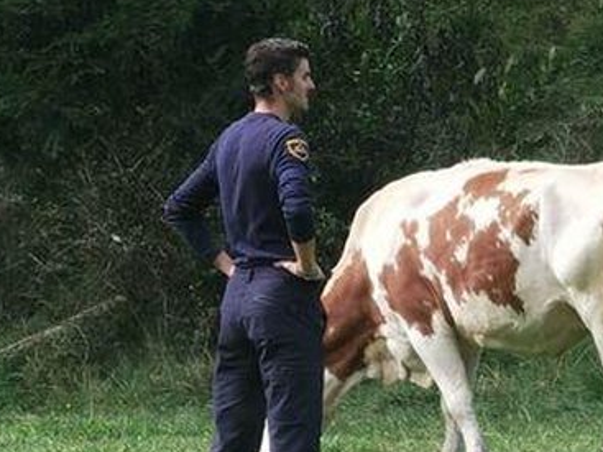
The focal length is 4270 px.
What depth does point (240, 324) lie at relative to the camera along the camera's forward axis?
58.4 ft

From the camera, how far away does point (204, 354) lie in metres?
39.7

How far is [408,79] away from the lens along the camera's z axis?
42.5 meters

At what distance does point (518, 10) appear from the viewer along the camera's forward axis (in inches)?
2228

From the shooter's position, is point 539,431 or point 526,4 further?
point 526,4

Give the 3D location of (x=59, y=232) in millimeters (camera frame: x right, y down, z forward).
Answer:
(-2416, 65, 42859)

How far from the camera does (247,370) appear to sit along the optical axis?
18.0 m

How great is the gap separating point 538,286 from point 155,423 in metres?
7.82

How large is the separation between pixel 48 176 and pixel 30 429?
9.83 metres

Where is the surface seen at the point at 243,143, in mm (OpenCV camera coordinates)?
(-241, -345, 17953)

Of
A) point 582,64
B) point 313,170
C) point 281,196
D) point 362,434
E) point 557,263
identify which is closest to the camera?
point 281,196

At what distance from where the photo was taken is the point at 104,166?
4127 centimetres

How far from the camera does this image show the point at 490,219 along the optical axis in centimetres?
2652

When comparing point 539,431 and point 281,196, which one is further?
point 539,431

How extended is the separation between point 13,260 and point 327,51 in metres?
4.71

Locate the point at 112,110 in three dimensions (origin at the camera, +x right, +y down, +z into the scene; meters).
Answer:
(-1.83, -1.12, 41.53)

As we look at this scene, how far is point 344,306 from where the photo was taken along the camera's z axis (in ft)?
92.3

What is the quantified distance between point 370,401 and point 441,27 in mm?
7497

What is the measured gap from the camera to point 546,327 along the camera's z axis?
86.8ft

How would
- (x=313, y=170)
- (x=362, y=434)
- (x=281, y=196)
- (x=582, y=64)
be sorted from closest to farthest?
(x=281, y=196)
(x=362, y=434)
(x=313, y=170)
(x=582, y=64)

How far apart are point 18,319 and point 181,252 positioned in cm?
418

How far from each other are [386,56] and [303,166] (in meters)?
24.9

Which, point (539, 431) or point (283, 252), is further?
point (539, 431)
